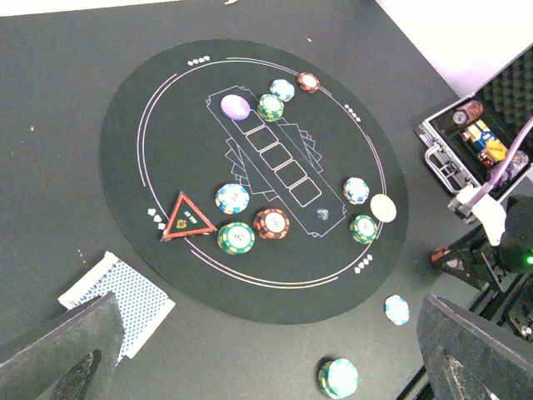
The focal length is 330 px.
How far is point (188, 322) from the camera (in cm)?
36.3
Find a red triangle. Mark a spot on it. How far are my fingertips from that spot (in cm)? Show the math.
Where the fingertips would meet: pixel (269, 315), depth ≈ 9.6 cm
Red triangle: pixel (187, 221), depth ≈ 39.9 cm
Forward = object depth − fingertip depth = 39.9 − 9.6 = 30.3 cm
Right of the fingertips ≈ -9.8 cm
Down from the fingertips ≈ -1.0 cm
Distance = √(forward² + right² + down²) = √(30.3² + (-9.8)² + (-1.0)²) = 31.9 cm
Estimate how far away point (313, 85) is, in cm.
58.6
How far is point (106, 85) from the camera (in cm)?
45.3
